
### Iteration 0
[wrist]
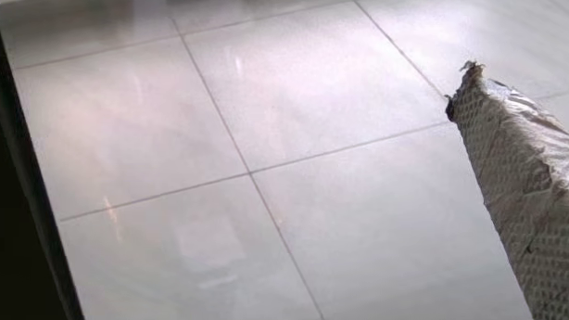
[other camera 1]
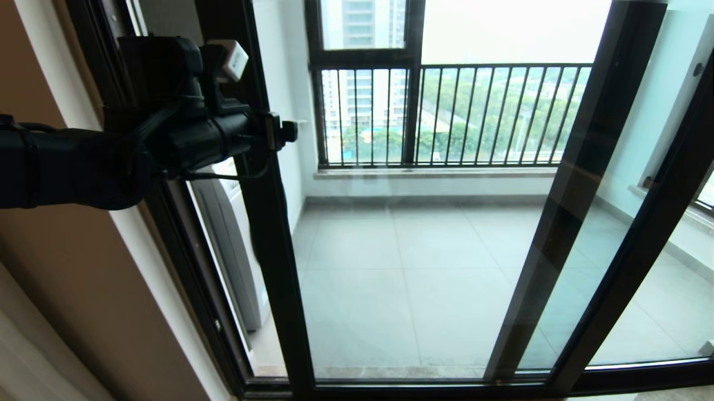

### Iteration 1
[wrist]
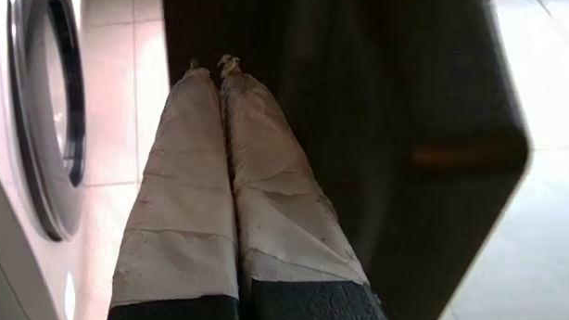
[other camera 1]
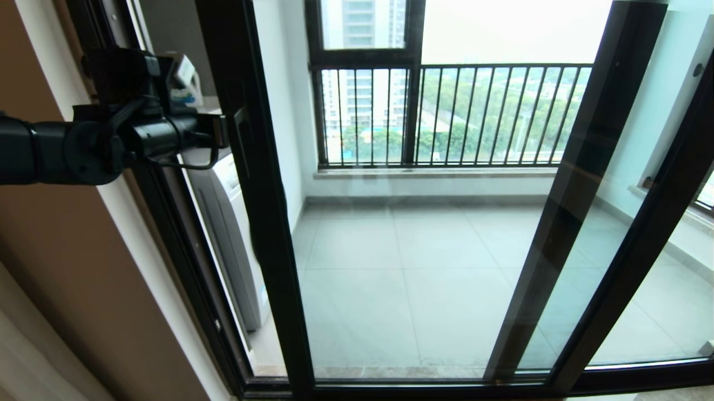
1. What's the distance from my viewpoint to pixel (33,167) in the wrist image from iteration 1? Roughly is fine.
0.7 m
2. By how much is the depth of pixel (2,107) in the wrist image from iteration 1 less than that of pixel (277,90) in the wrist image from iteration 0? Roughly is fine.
1.0 m

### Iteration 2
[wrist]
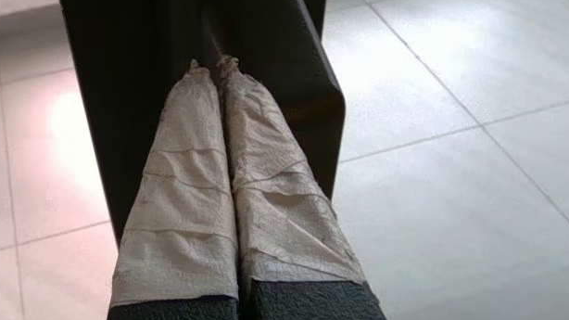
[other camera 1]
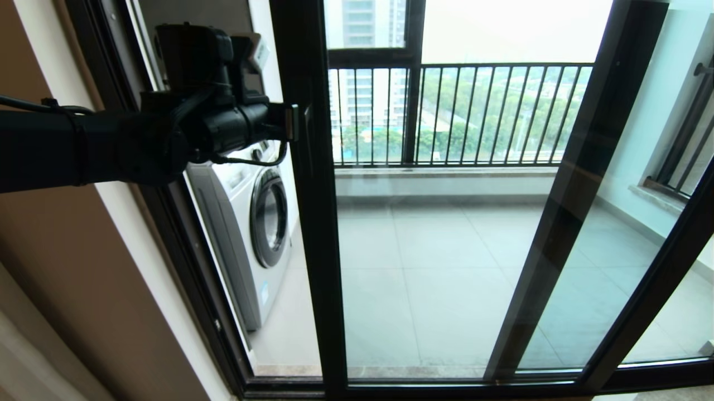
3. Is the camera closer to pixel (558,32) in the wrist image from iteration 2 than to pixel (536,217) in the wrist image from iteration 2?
no
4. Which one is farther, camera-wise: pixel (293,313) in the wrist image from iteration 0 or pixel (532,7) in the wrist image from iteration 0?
pixel (532,7) in the wrist image from iteration 0
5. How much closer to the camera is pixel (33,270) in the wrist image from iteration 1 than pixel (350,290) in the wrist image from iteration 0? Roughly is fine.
0.5 m
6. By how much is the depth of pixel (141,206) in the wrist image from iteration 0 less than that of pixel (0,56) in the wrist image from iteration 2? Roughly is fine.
0.3 m
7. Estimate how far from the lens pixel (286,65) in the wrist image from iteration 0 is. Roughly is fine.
1.7 m
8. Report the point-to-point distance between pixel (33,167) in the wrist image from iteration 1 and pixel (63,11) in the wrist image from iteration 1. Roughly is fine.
0.4 m
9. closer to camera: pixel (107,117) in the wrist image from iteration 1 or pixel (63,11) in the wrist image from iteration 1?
pixel (63,11) in the wrist image from iteration 1
